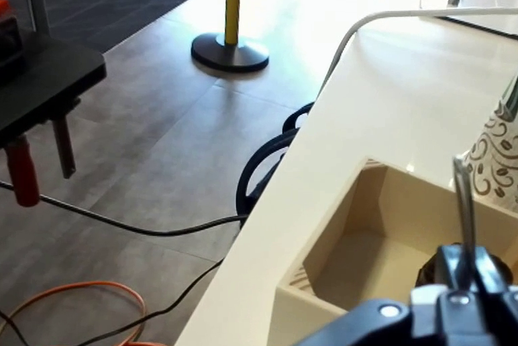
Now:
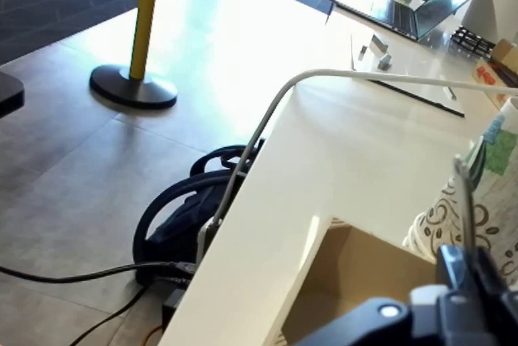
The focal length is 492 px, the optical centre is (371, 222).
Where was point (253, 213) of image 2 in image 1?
[305, 161]
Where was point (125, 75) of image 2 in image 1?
[220, 41]
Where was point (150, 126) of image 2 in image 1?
[246, 89]
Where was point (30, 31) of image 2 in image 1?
[138, 9]
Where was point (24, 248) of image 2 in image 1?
[147, 208]
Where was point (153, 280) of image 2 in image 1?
hidden
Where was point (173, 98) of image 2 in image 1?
[265, 59]
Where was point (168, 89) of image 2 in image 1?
[260, 51]
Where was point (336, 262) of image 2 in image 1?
[377, 202]
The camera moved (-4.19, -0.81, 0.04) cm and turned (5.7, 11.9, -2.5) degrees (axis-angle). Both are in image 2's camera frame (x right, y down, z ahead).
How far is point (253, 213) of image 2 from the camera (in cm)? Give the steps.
Same point in image 1: (305, 161)
Lens distortion: small
With the camera's turn undone = (305, 161) rotated by (-5.7, -11.9, 2.5) degrees = (199, 203)
Disparity in x = 199 − 253 = -54 px
Pixels from centre = 199 − 371 = -172 px
Depth = (focal length × move right − pixels from centre × move ahead) ÷ disparity = (492 × (-4.19) − (-172) × 0.04) ÷ (-54) = (-2061.48 − (-6.88)) ÷ (-54) = -2054.6 ÷ (-54) = 38.0 cm
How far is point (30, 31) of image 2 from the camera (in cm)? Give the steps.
Same point in image 1: (138, 9)
Lens distortion: small
With the camera's turn undone = (138, 9) rotated by (-5.7, -11.9, 2.5) degrees = (21, 29)
Disparity in x = 21 − 30 = -9 px, too small to triangulate
Estimated depth ≈ 213.0 cm
